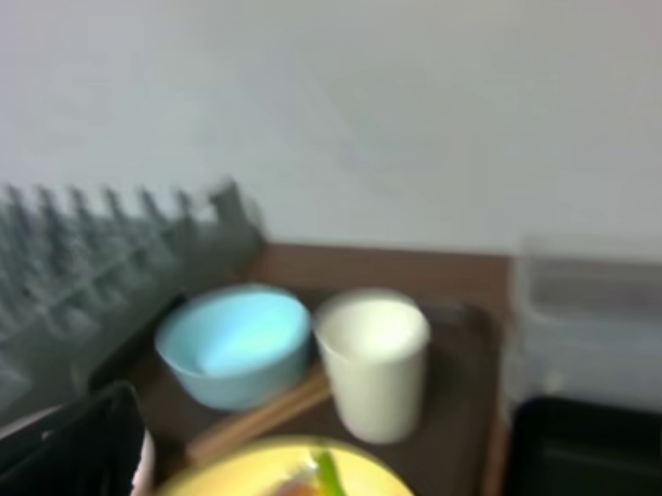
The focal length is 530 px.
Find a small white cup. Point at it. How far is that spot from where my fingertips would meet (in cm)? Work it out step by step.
Where the fingertips would meet: pixel (394, 432), depth ~ 9.5 cm
Small white cup: pixel (370, 324), depth ~ 39.8 cm
Forward = object depth - fingertip depth = 39.8 - 9.5 = 30.3 cm
Right of the fingertips ~ -1.9 cm
Down from the fingertips ~ 3.0 cm
Distance = sqrt(forward**2 + right**2 + down**2) = sqrt(30.3**2 + (-1.9)**2 + 3.0**2) = 30.5 cm
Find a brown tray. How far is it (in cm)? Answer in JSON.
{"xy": [438, 459], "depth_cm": 36.4}
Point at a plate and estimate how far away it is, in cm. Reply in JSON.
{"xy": [213, 493], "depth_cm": 34.1}
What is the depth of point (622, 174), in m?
0.57
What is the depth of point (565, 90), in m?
0.55
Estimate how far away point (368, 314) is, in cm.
39.7
